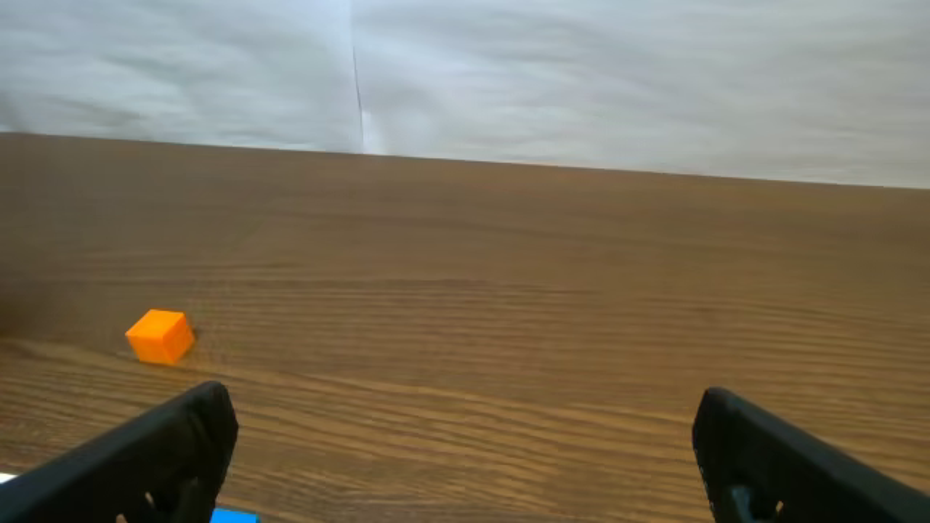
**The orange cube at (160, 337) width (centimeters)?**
4.3 centimeters

